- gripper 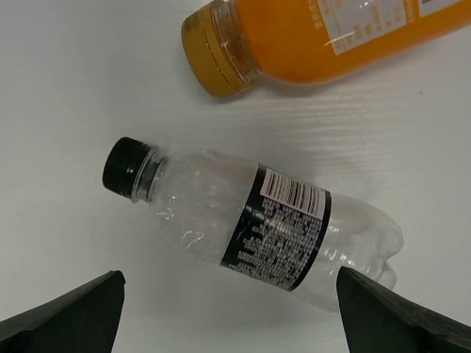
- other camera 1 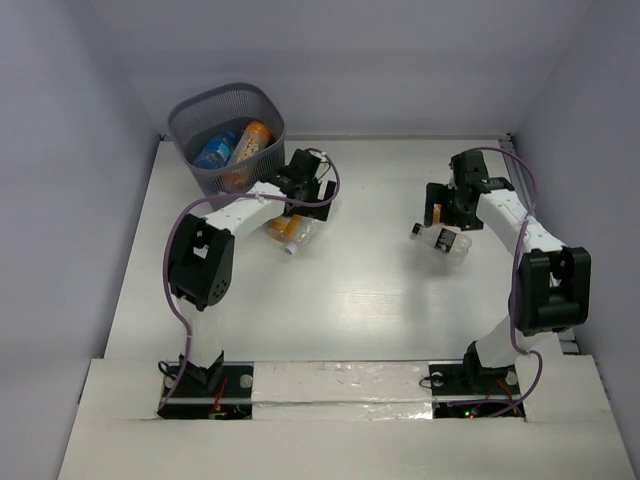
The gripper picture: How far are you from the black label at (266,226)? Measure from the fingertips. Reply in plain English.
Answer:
About 0.040 m from the black label at (266,226).
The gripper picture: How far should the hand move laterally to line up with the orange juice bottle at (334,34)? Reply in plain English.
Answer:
For the orange juice bottle at (334,34): 0.041 m right.
